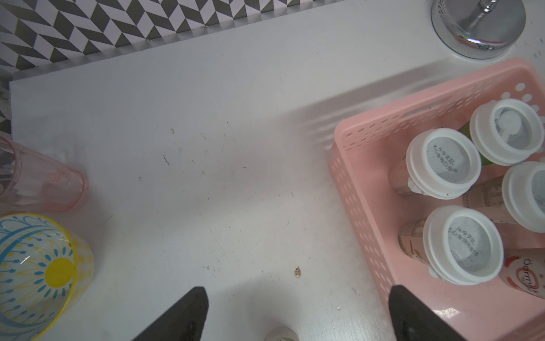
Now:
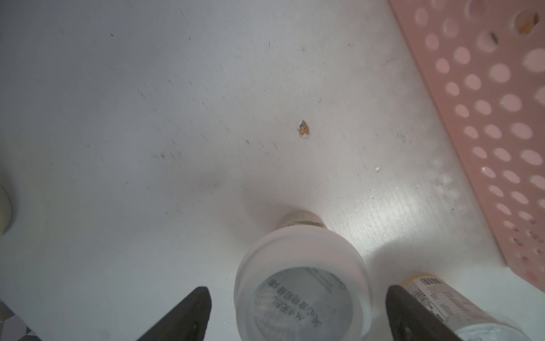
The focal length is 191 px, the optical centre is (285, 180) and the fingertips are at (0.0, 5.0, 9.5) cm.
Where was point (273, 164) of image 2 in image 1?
[275, 289]
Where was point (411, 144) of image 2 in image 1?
[359, 296]
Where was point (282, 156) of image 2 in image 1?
[281, 285]
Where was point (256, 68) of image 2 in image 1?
[278, 232]
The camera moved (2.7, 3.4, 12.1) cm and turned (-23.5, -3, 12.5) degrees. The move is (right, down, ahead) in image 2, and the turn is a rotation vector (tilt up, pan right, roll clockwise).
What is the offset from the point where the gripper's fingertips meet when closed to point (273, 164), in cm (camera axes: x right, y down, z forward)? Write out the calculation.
Same point in image 1: (275, 289)
Lens distortion: small, but non-square pixels can throw off triangulation
Depth ≈ 15.3 cm
Right of the camera = (x - centre x) * depth / focal length = (273 - 285) * 15.3 / 191 = -1.0 cm
Down from the camera = (y - centre y) * depth / focal length = (164 - 180) * 15.3 / 191 = -1.3 cm
Offset = (right, down, depth) - fingertips = (-1.0, -1.3, 15.3) - (0.0, 5.0, 9.5) = (-1.0, -6.3, 5.8) cm
Between the fingers? no
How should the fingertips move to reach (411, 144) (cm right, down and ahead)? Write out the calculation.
Same point in image 1: (359, 296)
Lens distortion: small, but non-square pixels can throw off triangulation
Depth ≈ 14.7 cm
Right of the camera ≈ 9.7 cm
Down from the camera ≈ -2.6 cm
Offset = (right, down, depth) - fingertips = (9.7, -2.6, 14.7) - (0.0, 5.0, 9.5) = (9.7, -7.6, 5.2) cm
Between the fingers? no
